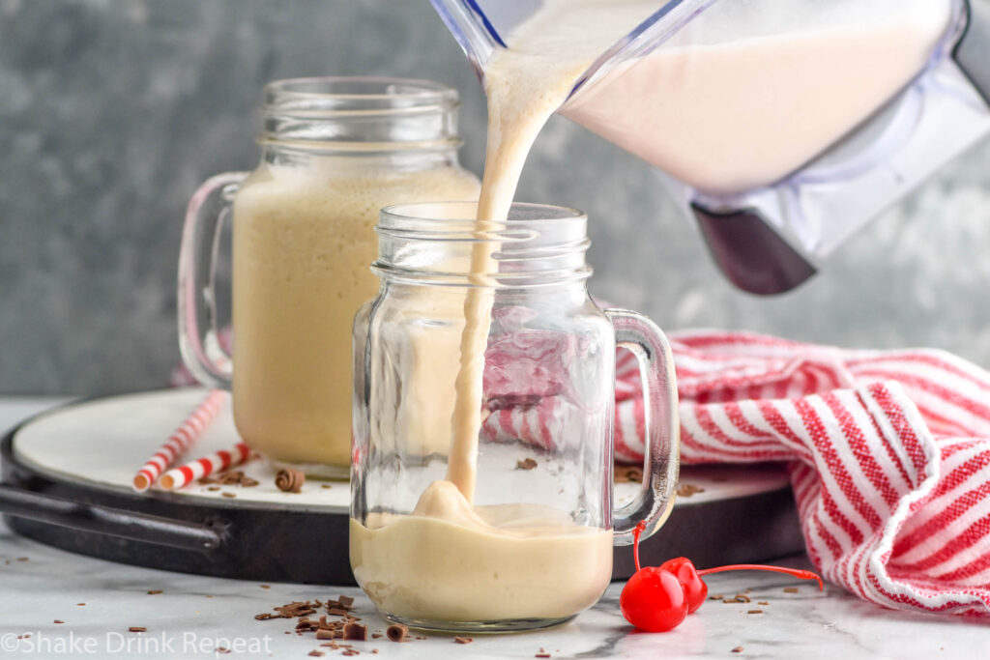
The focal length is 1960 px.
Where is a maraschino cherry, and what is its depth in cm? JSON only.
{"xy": [676, 588], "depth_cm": 60.0}
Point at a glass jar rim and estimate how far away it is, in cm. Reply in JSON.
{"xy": [460, 234], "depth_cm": 58.4}
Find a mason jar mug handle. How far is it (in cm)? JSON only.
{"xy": [655, 424], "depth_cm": 62.4}
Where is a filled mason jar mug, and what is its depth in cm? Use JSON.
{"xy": [523, 431], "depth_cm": 59.6}
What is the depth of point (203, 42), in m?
0.93
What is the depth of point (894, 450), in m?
0.66
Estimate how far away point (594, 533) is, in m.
0.59
